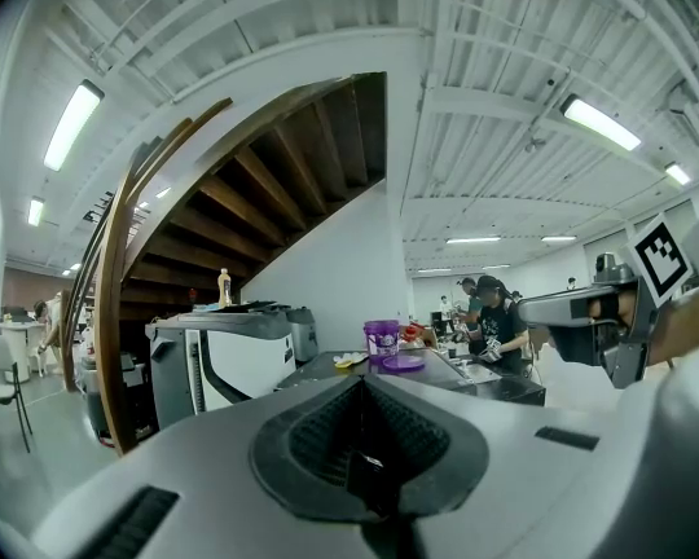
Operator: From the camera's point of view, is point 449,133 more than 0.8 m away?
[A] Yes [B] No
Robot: [A]
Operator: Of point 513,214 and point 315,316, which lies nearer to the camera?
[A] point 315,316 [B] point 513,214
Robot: [A]
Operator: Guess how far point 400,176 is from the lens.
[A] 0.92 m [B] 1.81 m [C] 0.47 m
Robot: [B]
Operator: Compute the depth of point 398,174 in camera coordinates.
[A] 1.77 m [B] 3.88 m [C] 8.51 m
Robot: [A]
